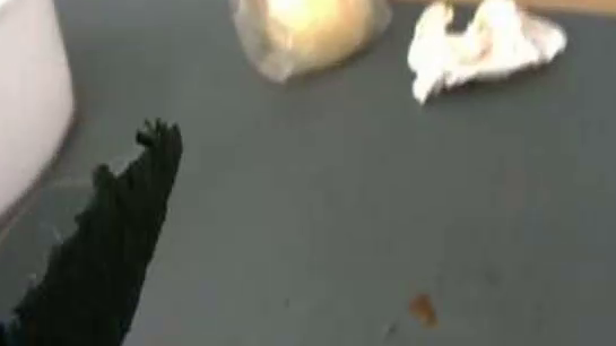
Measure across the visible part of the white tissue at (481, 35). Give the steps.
True size ≈ 9.2 cm
Edges: (408, 59), (542, 17)
Size in pixels = √((542 - 408)² + (59 - 17)²) = 140 px
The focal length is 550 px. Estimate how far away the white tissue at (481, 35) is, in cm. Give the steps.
Distance from the camera = focal length · true size / size in pixels = 550 · 9.2 / 140 = 36.1 cm
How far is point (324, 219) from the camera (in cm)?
28.6
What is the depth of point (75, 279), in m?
0.082
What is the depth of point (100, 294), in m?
0.088
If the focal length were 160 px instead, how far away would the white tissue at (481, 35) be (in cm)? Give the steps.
Distance from the camera = focal length · true size / size in pixels = 160 · 9.2 / 140 = 10.5 cm
